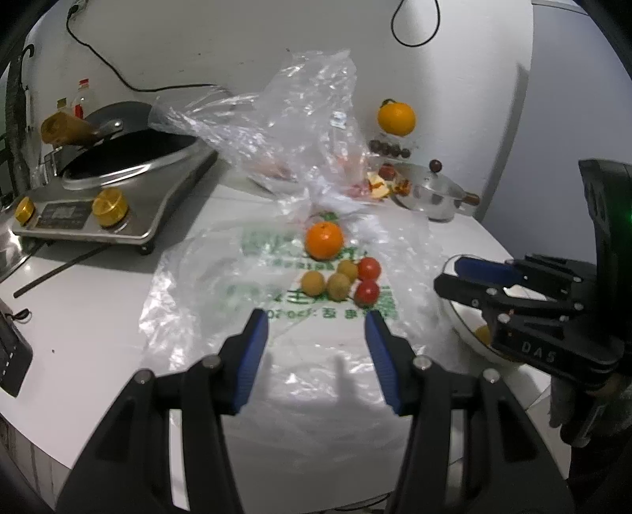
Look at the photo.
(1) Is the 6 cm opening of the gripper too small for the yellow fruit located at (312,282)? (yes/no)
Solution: No.
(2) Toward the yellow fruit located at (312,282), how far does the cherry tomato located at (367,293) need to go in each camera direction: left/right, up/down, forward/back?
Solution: 5.4 cm to the left, 1.1 cm up, 0.3 cm forward.
